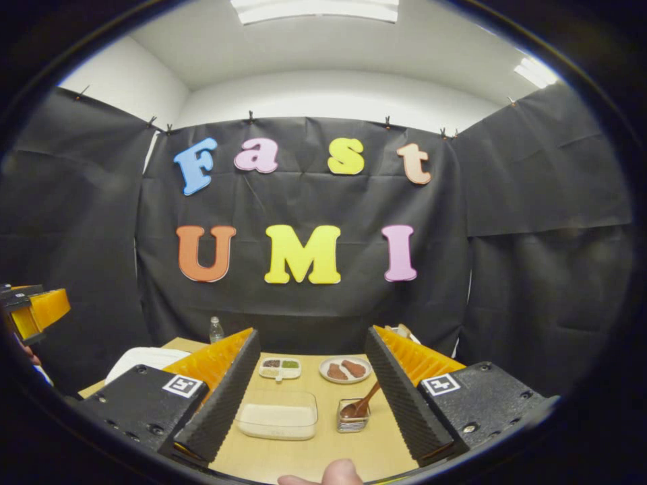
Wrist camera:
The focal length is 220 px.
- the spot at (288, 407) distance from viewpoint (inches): 18.1
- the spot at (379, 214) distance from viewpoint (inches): 42.2
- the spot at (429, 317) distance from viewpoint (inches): 38.8
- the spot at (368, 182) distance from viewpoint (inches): 43.7
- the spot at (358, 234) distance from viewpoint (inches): 41.4
